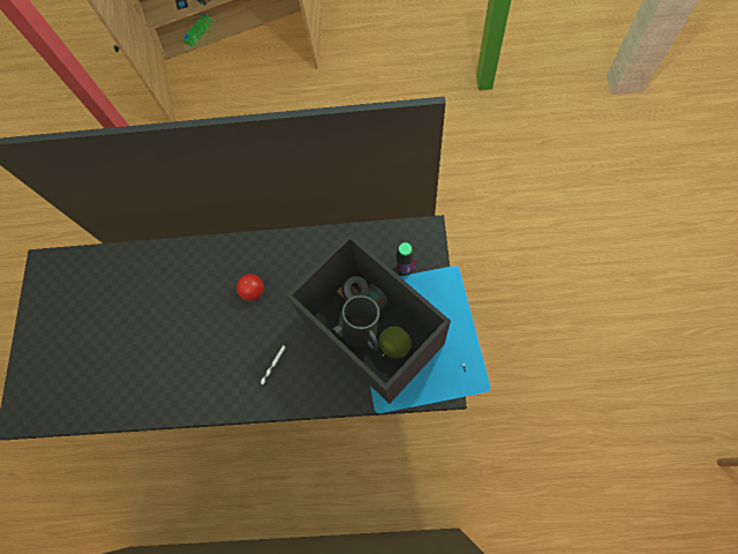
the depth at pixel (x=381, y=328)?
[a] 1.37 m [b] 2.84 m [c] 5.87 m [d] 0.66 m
a
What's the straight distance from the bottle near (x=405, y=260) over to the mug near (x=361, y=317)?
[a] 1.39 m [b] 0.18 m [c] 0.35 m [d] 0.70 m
b
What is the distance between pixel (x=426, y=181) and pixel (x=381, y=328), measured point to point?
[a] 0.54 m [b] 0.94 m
a
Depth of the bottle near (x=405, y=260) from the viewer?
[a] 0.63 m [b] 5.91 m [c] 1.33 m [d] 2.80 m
c
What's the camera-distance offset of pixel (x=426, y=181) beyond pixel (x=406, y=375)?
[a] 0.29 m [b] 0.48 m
b
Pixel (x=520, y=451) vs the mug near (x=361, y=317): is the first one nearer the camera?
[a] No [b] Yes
a
